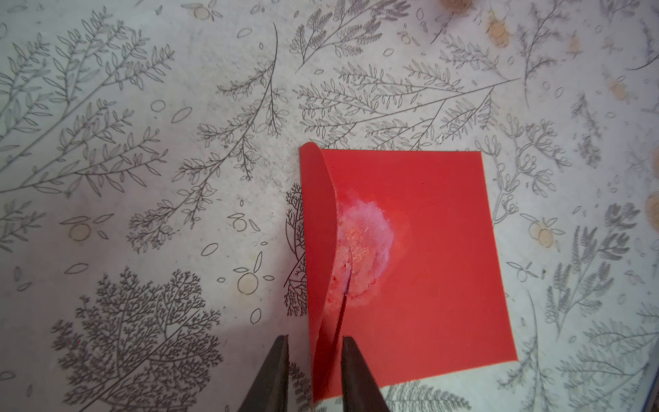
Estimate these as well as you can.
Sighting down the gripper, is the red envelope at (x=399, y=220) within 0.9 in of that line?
no
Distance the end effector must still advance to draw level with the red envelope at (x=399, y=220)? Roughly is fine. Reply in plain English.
Along where the gripper points, the separation between its tips and the red envelope at (x=399, y=220) is 4 cm.
